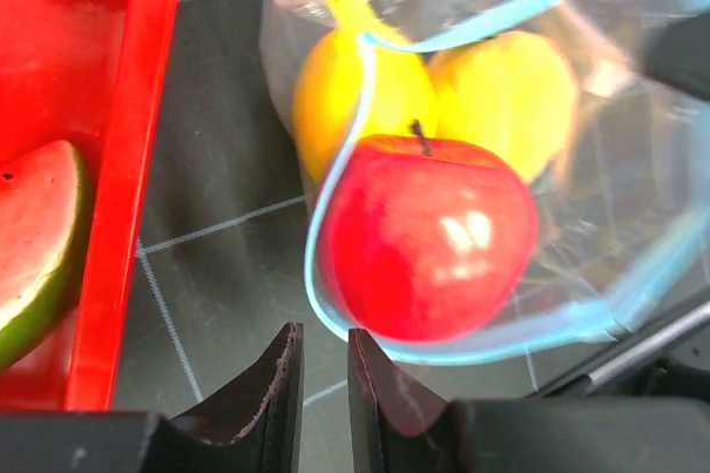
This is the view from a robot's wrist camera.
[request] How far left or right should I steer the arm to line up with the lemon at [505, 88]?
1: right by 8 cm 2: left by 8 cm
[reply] 1
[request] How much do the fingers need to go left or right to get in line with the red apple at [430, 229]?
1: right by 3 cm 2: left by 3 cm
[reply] 1
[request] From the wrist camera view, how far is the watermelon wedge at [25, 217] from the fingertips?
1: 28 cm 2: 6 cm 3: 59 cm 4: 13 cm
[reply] 4
